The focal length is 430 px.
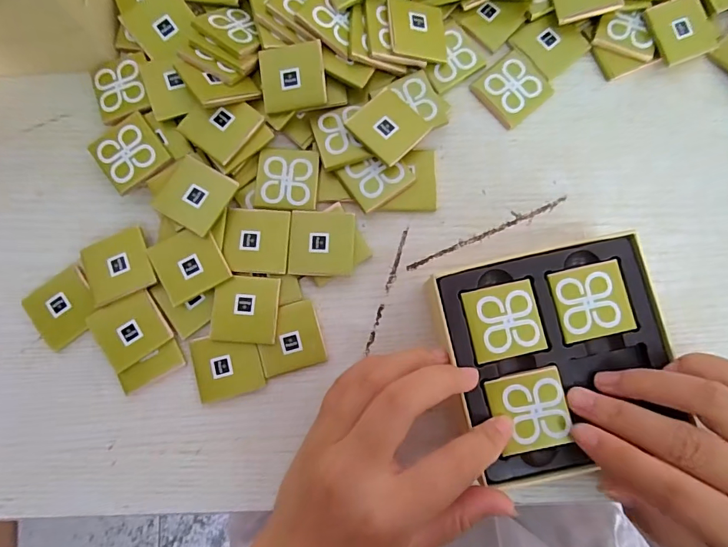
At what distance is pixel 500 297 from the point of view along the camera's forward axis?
0.212 m

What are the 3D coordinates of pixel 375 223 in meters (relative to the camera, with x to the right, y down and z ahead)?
(0.007, -0.030, 0.252)

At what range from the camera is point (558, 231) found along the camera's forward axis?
24.9cm

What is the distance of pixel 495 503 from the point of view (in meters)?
0.191

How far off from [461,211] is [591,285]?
0.080m

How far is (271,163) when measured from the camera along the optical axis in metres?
0.246

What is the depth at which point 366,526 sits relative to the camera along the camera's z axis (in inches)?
6.60

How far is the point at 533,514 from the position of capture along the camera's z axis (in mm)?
372

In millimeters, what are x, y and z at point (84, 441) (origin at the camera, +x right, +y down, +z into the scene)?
(-154, 92, 236)

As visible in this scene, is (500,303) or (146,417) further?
(146,417)

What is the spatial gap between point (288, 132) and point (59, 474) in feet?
0.753

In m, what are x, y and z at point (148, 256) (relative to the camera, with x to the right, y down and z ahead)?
(-0.121, -0.009, 0.240)

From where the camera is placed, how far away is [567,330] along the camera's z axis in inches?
8.31

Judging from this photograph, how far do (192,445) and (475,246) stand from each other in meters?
0.195

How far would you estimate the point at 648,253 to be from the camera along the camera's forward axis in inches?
9.76

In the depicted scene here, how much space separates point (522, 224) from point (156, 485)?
0.825ft

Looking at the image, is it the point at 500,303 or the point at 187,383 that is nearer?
the point at 500,303

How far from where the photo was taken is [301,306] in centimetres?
24.1

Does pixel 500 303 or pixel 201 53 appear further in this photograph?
pixel 201 53

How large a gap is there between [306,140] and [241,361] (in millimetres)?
132

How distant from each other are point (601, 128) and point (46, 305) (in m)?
0.337
